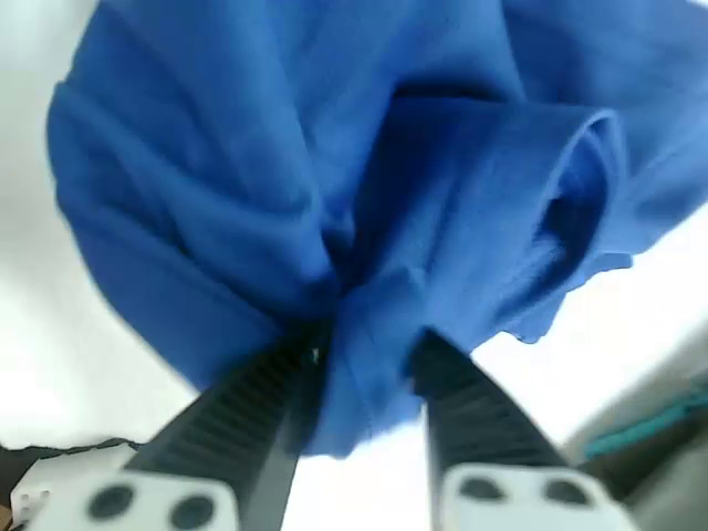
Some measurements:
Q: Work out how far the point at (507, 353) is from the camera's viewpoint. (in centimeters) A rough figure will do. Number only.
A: 20
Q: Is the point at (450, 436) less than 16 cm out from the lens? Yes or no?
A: Yes.
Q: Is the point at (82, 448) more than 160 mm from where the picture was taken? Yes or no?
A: Yes.
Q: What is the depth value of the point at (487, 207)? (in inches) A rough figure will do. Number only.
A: 5
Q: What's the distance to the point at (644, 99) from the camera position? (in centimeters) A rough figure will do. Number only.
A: 13
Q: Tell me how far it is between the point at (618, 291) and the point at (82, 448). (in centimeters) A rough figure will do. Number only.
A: 23
